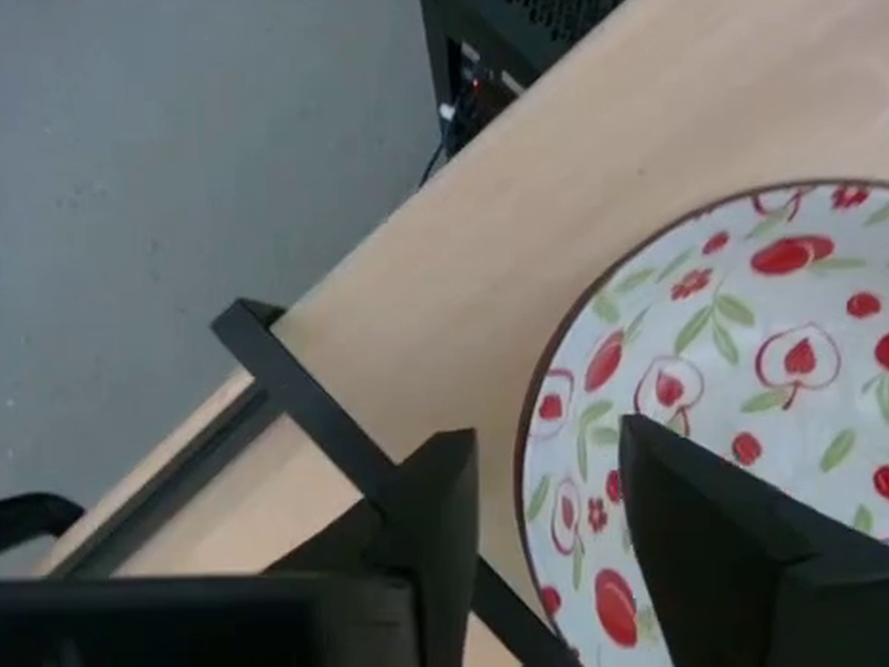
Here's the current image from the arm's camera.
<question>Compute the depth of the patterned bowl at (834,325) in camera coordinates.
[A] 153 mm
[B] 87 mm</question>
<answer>[A] 153 mm</answer>
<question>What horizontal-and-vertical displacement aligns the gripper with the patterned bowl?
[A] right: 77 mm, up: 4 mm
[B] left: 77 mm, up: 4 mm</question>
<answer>[A] right: 77 mm, up: 4 mm</answer>
